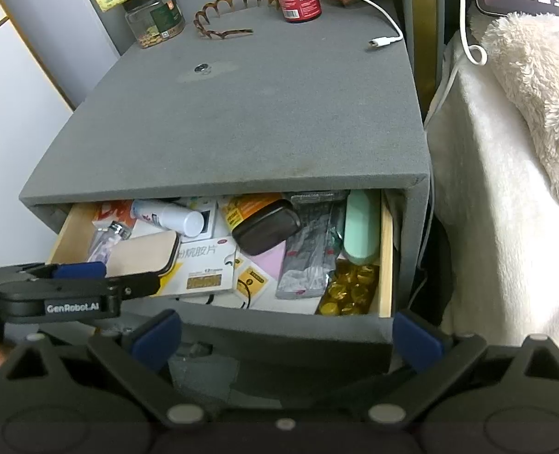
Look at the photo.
Of the two, the spot at (379,98) and the spot at (555,283), which is closest to the camera?
The spot at (555,283) is nearer the lens.

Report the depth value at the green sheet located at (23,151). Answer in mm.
I can't spot any green sheet.

Find a fluffy white blanket. Give the pixel, then the depth in mm.
(556,125), 175 mm

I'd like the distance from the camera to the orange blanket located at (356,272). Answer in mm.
I can't see the orange blanket here.

Looking at this photo, what's the depth of the spot at (275,73) in mm?
The camera is 343 mm from the spot at (275,73).

